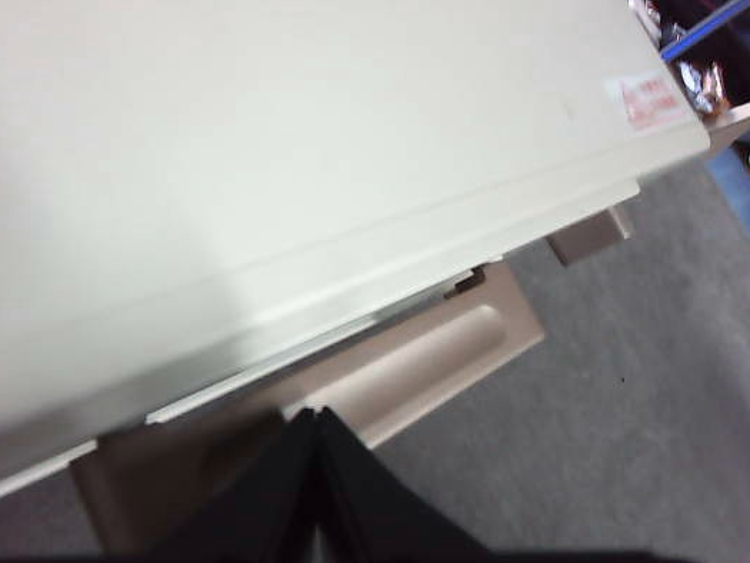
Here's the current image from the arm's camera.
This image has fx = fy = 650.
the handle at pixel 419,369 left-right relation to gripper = Right
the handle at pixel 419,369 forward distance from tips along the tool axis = 1.1 inches
